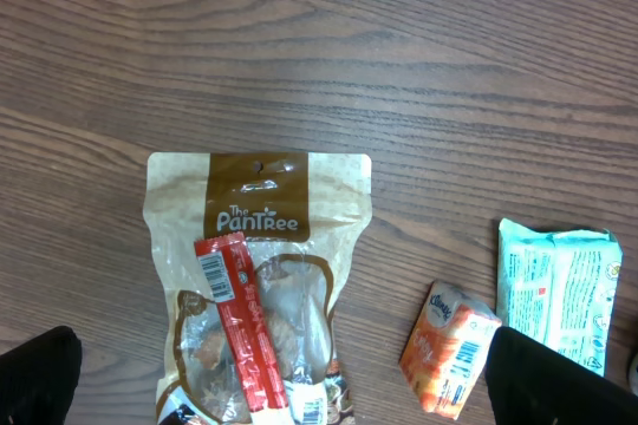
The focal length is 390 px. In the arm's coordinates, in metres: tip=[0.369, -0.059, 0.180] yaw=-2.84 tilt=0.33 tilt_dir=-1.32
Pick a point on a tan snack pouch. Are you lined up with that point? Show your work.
Tan snack pouch: pixel (291, 198)
Spot straight below the gripper: (271, 232)
Offset right in the image ≈ 0.013 m
Offset up in the image ≈ 0.021 m
Image right, in the arm's axes = (cos(yaw), sin(yaw)) = (cos(-2.84), sin(-2.84)) = (-0.955, -0.297)
Image up, in the arm's axes = (-sin(yaw), cos(yaw)) = (0.297, -0.955)
Move = offset right × image right + offset up × image up = 0.013 × (-0.955, -0.297) + 0.021 × (0.297, -0.955) = (-0.006, -0.024) m
New position = tip + move = (0.369, -0.059) + (-0.006, -0.024) = (0.363, -0.083) m
Distance to move = √((-0.006)² + (-0.024)²) = 0.025 m
Lined up (within 0.02 m)? 0.025 ≥ 0.02, so no
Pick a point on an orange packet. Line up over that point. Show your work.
Orange packet: pixel (443, 360)
Spot straight below the gripper: (271, 232)
Offset right in the image ≈ 0.111 m
Offset up in the image ≈ -0.078 m
Image right, in the arm's axes = (cos(yaw), sin(yaw)) = (cos(-2.84), sin(-2.84)) = (-0.955, -0.297)
Image up, in the arm's axes = (-sin(yaw), cos(yaw)) = (0.297, -0.955)
Move = offset right × image right + offset up × image up = 0.111 × (-0.955, -0.297) + (-0.078) × (0.297, -0.955) = (-0.129, 0.042) m
New position = tip + move = (0.369, -0.059) + (-0.129, 0.042) = (0.240, -0.017) m
Distance to move = √((-0.129)² + 0.042²) = 0.136 m
Lined up before the move (within 0.02 m)? 0.136 ≥ 0.02, so no
